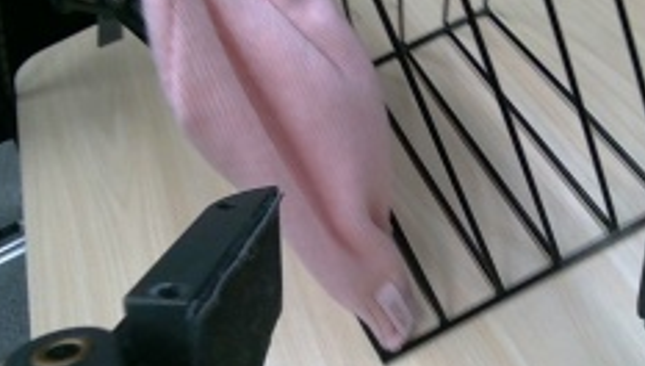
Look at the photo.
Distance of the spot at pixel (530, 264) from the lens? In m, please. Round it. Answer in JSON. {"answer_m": 0.28}
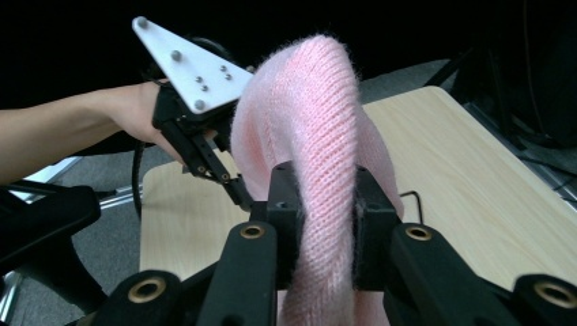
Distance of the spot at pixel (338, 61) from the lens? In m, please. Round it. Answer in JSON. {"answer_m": 0.08}
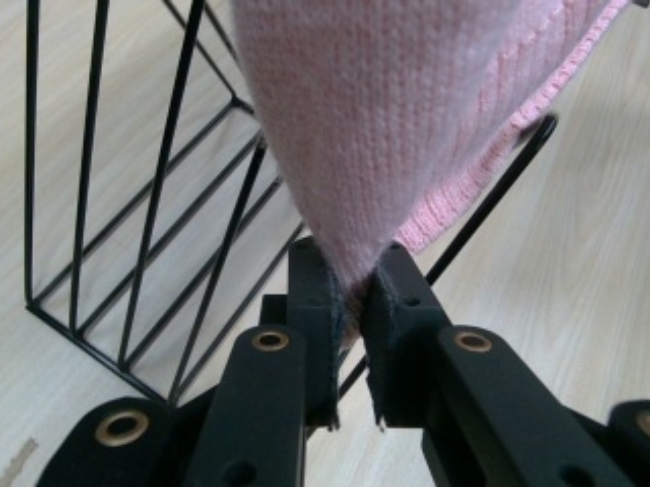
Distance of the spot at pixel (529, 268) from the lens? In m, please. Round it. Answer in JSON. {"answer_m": 0.30}
